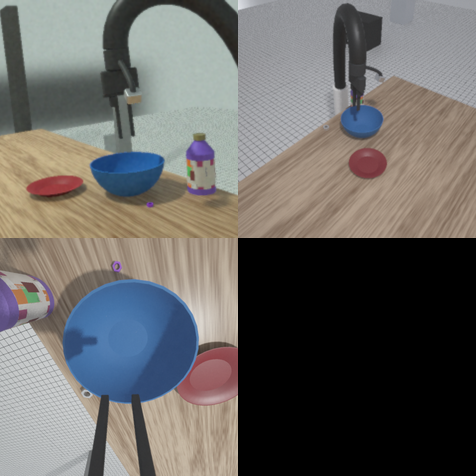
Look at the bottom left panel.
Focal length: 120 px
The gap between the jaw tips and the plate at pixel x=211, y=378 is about 0.252 metres.
